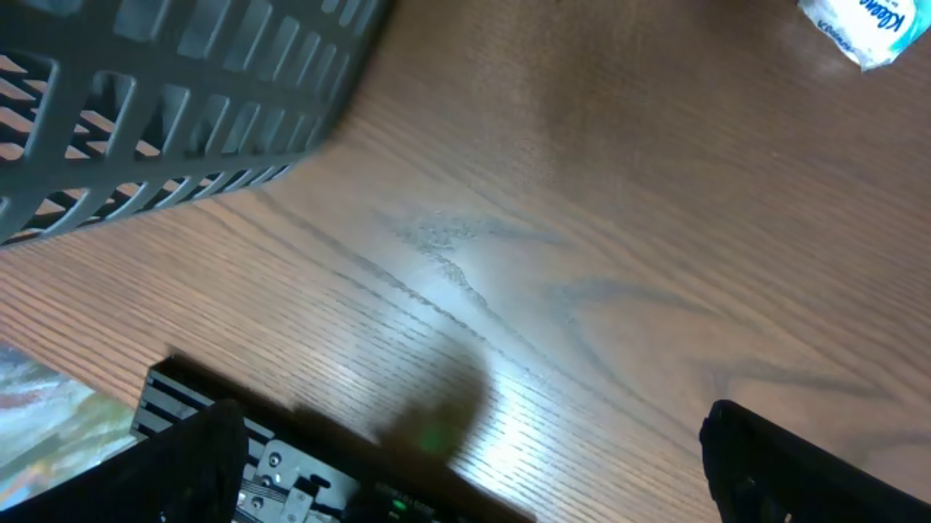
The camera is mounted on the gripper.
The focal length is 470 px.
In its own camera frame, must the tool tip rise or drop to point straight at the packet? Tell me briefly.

In the wrist camera frame, the gripper points at the packet by going up.

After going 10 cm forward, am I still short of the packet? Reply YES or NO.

YES

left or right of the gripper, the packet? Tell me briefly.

In the photo, the packet is found to the right of the gripper.

